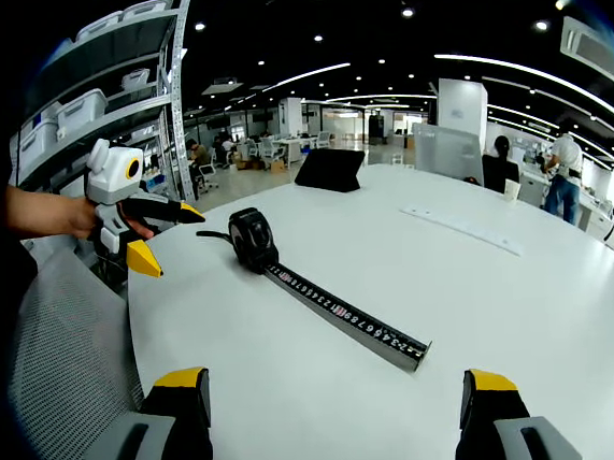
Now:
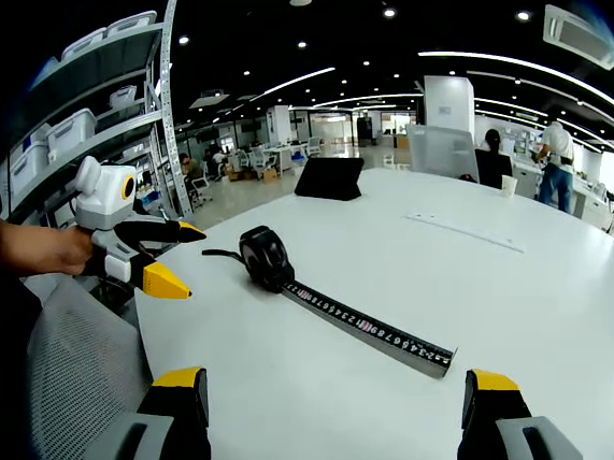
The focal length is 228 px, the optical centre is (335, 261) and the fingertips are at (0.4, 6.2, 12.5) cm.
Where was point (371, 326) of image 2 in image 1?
[345, 311]
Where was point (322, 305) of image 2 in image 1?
[300, 288]
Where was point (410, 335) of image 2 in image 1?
[383, 324]
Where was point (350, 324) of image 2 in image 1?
[325, 308]
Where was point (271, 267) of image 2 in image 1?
[255, 247]
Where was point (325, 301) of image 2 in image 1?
[303, 284]
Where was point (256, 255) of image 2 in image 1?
[242, 235]
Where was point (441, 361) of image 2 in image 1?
[413, 353]
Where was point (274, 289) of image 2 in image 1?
[257, 270]
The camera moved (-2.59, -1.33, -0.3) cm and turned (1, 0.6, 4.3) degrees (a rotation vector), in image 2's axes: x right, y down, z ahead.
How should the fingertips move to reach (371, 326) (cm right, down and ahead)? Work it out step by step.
Same point in image 1: (345, 311)
Lens distortion: small
Corrected for the turn = (345, 311) rotated by (-1, -0.6, -4.3) degrees = (347, 314)
Shift in x = 347 − 371 = -24 px
Pixels from centre = 347 − 335 = 12 px
Depth = (focal length × move right − pixels from centre × move ahead) ÷ shift = (228 × (-2.59) − 12 × (-0.3)) ÷ (-24) = (-590.52 − (-3.6)) ÷ (-24) = -586.92 ÷ (-24) = 24.5 cm
Right of the camera ≈ 4.0 cm
Down from the camera ≈ 7.2 cm
From the fingertips = (right, down, depth) − fingertips = (4.0, 7.2, 24.5) − (0.4, 6.2, 12.5) = (3.6, 1.0, 12.0) cm
Would the fingertips close on that exact spot? no
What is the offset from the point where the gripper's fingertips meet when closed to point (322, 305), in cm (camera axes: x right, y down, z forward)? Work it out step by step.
Same point in image 1: (300, 288)
Lens distortion: small
Corrected for the turn = (300, 288) rotated by (-1, -0.6, -4.3) degrees = (300, 295)
Shift in x = 300 − 322 = -22 px
Pixels from centre = 300 − 335 = -35 px
Depth = (focal length × move right − pixels from centre × move ahead) ÷ shift = (228 × (-2.59) − (-35) × (-0.3)) ÷ (-22) = (-590.52 − 10.5) ÷ (-22) = -601.02 ÷ (-22) = 27.3 cm
Right of the camera ≈ -1.7 cm
Down from the camera ≈ 5.4 cm
From the fingertips = (right, down, depth) − fingertips = (-1.7, 5.4, 27.3) − (0.4, 6.2, 12.5) = (-2.1, -0.8, 14.8) cm
Would the fingertips close on that exact spot? no
